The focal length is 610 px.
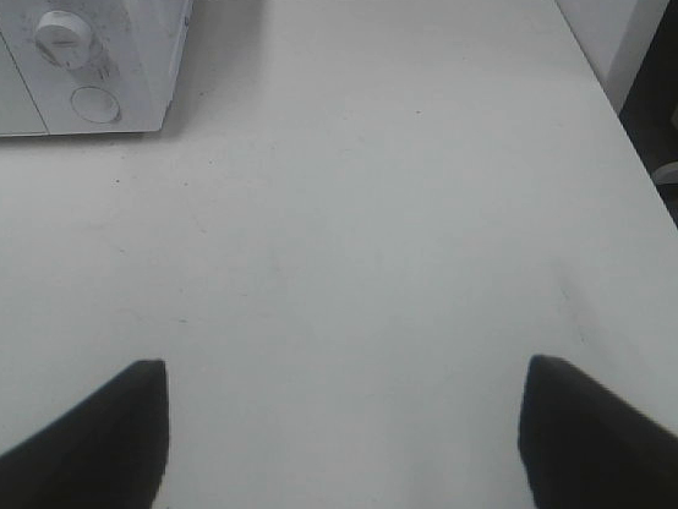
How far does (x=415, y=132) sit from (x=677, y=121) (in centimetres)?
142.7

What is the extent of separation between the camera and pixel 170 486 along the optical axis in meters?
0.345

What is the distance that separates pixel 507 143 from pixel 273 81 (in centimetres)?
23.0

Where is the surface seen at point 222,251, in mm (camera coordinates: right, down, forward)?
(-86, -2, 453)

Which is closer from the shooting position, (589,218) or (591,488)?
(591,488)

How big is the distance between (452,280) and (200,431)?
195 millimetres

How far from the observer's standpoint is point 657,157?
1.615 metres

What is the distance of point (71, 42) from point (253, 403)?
0.282 metres

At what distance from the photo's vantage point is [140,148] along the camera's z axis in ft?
1.736

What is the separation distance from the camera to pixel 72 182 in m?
0.502

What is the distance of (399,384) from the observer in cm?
38.0

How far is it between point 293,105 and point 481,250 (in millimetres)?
231

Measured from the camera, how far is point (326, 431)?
0.362m

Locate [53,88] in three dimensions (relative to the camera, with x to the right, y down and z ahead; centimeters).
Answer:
(-22.2, -12.9, 47.8)

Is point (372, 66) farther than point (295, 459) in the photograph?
Yes

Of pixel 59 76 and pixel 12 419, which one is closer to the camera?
pixel 12 419

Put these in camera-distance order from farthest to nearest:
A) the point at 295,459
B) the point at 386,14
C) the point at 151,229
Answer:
the point at 386,14 → the point at 151,229 → the point at 295,459

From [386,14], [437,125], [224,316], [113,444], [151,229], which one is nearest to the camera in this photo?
[113,444]

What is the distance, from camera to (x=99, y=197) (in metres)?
0.492

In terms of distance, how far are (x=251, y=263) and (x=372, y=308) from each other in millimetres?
96

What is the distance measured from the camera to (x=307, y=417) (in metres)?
0.368

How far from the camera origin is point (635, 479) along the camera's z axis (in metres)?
0.081

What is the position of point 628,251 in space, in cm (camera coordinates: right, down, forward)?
(21.1, -0.2, 44.8)
